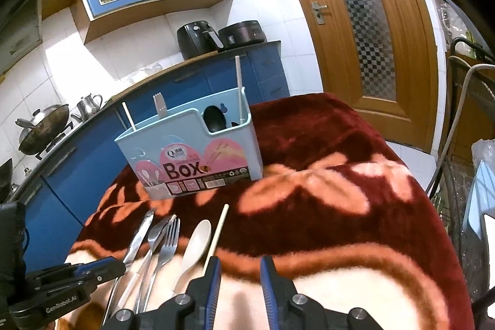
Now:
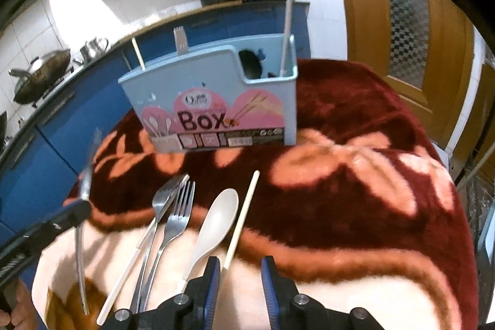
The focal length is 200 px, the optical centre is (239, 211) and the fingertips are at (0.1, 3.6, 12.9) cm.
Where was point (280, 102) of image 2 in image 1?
[240, 146]
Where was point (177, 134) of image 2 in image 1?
[165, 183]
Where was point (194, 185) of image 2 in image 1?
[179, 221]
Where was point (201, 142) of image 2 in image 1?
[185, 187]
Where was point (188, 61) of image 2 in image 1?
[166, 122]
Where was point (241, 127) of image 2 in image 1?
[213, 171]
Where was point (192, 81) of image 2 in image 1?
[171, 138]
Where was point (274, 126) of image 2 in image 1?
[239, 167]
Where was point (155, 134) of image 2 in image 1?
[148, 184]
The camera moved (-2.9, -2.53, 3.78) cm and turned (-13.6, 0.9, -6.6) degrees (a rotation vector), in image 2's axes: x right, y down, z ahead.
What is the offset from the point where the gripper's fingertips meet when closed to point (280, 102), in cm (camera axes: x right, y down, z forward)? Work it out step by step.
In image 1: (240, 146)
Lens distortion: too large to triangulate
Depth by eye ≈ 16.2 cm
Right of the camera ≈ 3.8 cm
Down from the camera ≈ -10.0 cm
Offset = (right, down, depth) - fingertips = (3.8, -10.0, 16.2) - (0.1, 3.6, 12.9) = (3.7, -13.6, 3.3) cm
If I closed now, would that point be between the fingertips? no
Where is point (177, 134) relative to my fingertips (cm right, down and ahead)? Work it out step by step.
In image 1: (165, 183)
Lens distortion: small
Corrected for the turn = (165, 183) rotated by (13.6, -0.9, 6.6) degrees = (163, 122)
Disparity in x = 163 - 177 = -14 px
Pixels from centre = 163 - 239 = -76 px
Depth = (focal length * move right - pixels from centre * move ahead) / disparity = (200 * (-2.9) - (-76) * 3.78) / (-14) = (-580 - (-287.28)) / (-14) = -292.72 / (-14) = 20.9 cm
Right of the camera ≈ -7.1 cm
Down from the camera ≈ -8.8 cm
Offset = (right, down, depth) - fingertips = (-7.1, -8.8, 20.9) - (0.1, 3.6, 12.9) = (-7.2, -12.4, 8.0) cm
If I closed now, would that point be between the fingertips? no
